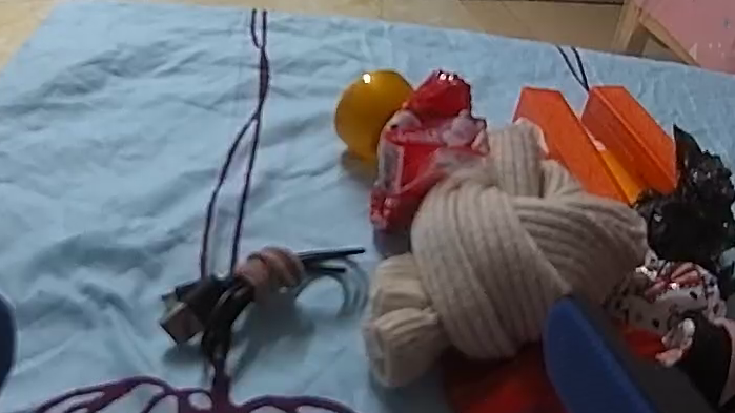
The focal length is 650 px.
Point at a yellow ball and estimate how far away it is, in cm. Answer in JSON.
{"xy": [375, 95], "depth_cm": 28.0}
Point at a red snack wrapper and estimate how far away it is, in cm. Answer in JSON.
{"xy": [434, 132], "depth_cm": 23.4}
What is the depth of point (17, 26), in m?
1.939
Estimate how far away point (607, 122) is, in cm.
31.2
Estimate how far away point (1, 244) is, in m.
0.234
